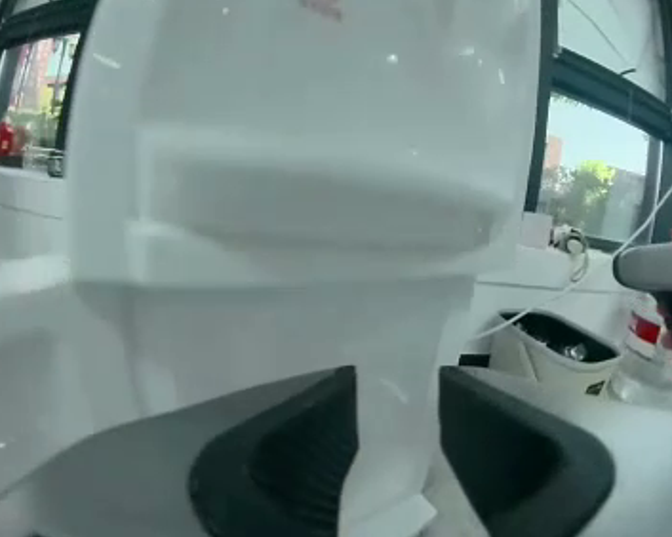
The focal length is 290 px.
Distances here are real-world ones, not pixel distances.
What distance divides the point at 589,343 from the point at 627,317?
377 mm

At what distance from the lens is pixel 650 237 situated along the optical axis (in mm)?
902

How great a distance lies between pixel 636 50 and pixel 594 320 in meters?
1.30

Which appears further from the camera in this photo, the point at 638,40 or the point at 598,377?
the point at 638,40

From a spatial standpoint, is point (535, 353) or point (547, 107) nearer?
point (535, 353)

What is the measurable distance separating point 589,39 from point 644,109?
42.9 cm

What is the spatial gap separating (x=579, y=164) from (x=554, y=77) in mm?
389

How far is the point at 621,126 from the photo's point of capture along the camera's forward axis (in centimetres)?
79.2

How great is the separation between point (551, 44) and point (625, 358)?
1.11 m

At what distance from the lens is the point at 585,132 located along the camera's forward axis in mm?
817

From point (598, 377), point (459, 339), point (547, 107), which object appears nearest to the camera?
point (459, 339)

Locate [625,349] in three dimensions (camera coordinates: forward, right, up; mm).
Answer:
(568, 798, -275)

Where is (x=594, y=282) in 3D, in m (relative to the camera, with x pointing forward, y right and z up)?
(0.614, 0.716, -0.069)

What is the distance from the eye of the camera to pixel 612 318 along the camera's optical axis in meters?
0.64

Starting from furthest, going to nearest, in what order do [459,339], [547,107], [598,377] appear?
[547,107]
[598,377]
[459,339]

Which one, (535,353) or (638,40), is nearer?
(535,353)

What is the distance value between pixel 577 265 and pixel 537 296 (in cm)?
14.6

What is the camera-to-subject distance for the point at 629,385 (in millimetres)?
542

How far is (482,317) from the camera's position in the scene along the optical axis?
2.148 feet

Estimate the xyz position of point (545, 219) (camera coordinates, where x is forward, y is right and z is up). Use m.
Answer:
(0.635, 0.559, 0.117)

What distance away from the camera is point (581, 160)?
85.6 centimetres

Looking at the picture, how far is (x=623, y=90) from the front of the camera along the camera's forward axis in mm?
670

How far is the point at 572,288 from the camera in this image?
2.037 ft
